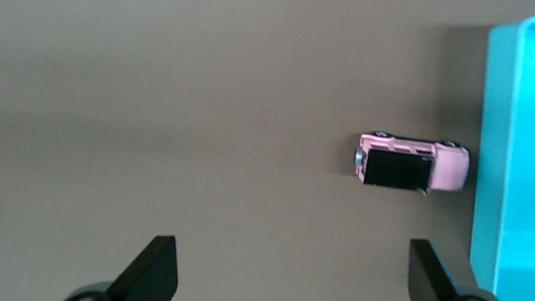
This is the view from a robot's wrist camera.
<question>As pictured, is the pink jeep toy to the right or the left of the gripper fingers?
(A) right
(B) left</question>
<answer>A</answer>
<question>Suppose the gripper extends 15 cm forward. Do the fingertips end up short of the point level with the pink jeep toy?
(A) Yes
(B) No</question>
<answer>A</answer>
